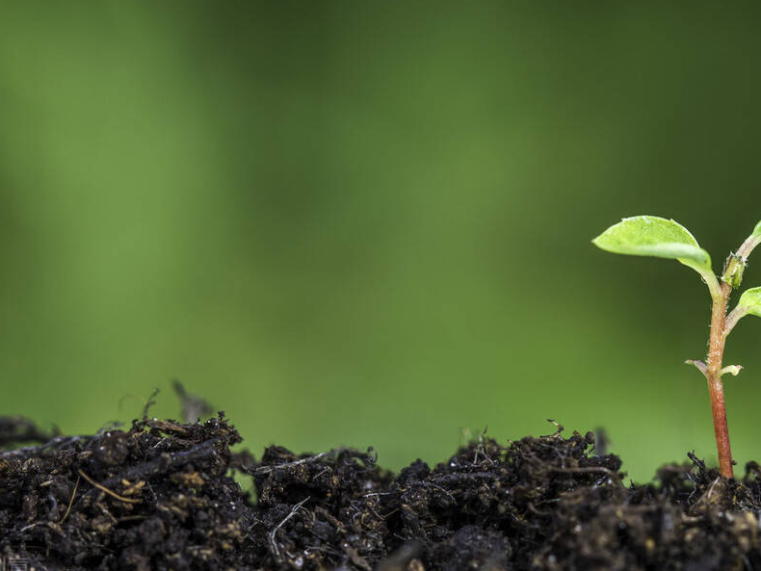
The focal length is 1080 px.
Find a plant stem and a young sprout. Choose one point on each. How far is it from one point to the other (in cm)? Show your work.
Plant stem: at (719, 378), depth ≈ 18.0 cm
Young sprout: at (729, 280), depth ≈ 17.7 cm
Difference in the image plane ≈ 1.7 cm
Depth difference = 18.0 - 17.7 = 0.3 cm
Distance = √(difference in the image plane² + depth difference²) = √(1.7² + 0.3²) = 1.7 cm
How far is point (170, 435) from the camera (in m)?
0.18
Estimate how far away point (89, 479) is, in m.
0.17
